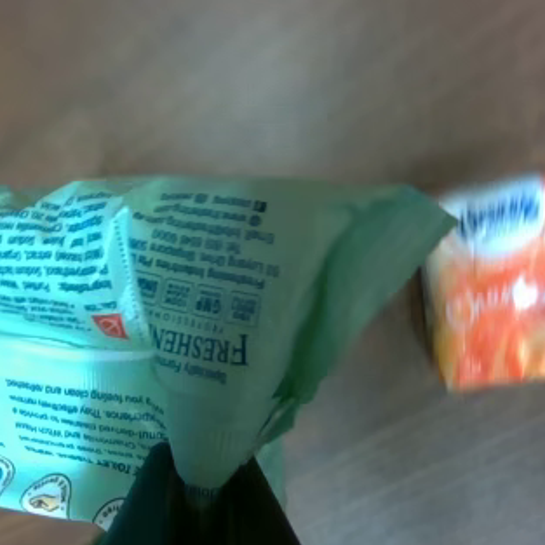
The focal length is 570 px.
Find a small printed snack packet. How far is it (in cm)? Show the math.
Position in the image: (504, 300)
Opposite edges: (490, 185), (514, 382)
Size in pixels = sqrt((514 - 490)^2 + (382 - 185)^2) = 198 px
True size: about 7.4 cm
Distance = focal length * true size / size in pixels = 570 * 7.4 / 198 = 21.3 cm
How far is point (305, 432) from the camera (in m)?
0.254
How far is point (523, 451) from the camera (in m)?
0.241
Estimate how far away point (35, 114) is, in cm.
25.0
